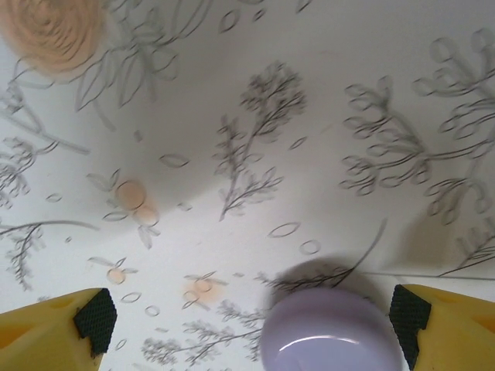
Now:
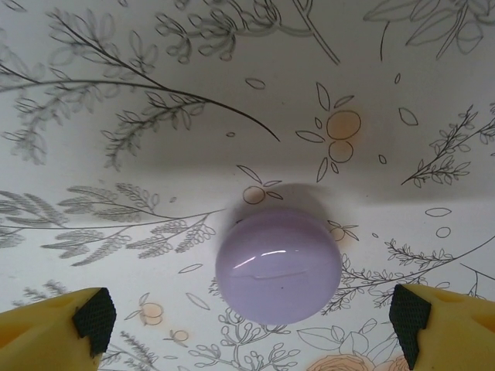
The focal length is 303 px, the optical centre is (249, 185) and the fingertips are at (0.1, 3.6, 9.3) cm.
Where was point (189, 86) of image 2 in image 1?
[24, 219]
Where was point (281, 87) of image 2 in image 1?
[69, 191]
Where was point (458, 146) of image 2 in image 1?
[246, 159]
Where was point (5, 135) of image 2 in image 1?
out of view
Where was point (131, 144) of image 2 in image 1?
[24, 271]
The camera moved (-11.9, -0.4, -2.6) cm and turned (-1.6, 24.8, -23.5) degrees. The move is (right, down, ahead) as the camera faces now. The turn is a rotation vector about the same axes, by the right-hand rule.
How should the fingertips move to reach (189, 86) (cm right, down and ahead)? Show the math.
In image 1: (24, 219)
Lens distortion: small
With the camera's turn undone = (24, 219) rotated by (1.6, -24.8, 23.5) degrees = (-291, 36)
Shift in x = -291 − 189 = -480 px
Pixels from centre = -291 − 249 = -540 px
Depth = (focal length × move right − pixels from centre × move ahead) ÷ shift = (303 × (-11.9) − (-540) × (-2.6)) ÷ (-480) = (-3605.7 − 1404) ÷ (-480) = -5009.7 ÷ (-480) = 10.4 cm
Right of the camera = (x − centre x) × depth ÷ focal length = (189 − 249) × 10.4 ÷ 303 = -2.1 cm
Down from the camera = (y − centre y) × depth ÷ focal length = (86 − 185) × 10.4 ÷ 303 = -3.4 cm
Offset = (right, down, depth) − fingertips = (-2.1, -3.4, 10.4) − (0.1, 3.6, 9.3) = (-2.2, -7.0, 1.1) cm
Between the fingers? no
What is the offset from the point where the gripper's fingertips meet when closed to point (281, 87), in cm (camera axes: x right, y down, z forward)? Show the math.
In image 1: (69, 191)
Lens distortion: small
With the camera's turn undone = (69, 191) rotated by (1.6, -24.8, 23.5) degrees = (-163, 38)
Shift in x = -163 − 281 = -444 px
Pixels from centre = -163 − 249 = -412 px
Depth = (focal length × move right − pixels from centre × move ahead) ÷ shift = (303 × (-11.9) − (-412) × (-2.6)) ÷ (-444) = (-3605.7 − 1071.2) ÷ (-444) = -4676.9 ÷ (-444) = 10.5 cm
Right of the camera = (x − centre x) × depth ÷ focal length = (281 − 249) × 10.5 ÷ 303 = 1.1 cm
Down from the camera = (y − centre y) × depth ÷ focal length = (87 − 185) × 10.5 ÷ 303 = -3.4 cm
Offset = (right, down, depth) − fingertips = (1.1, -3.4, 10.5) − (0.1, 3.6, 9.3) = (1.0, -7.0, 1.2) cm
Between the fingers? no
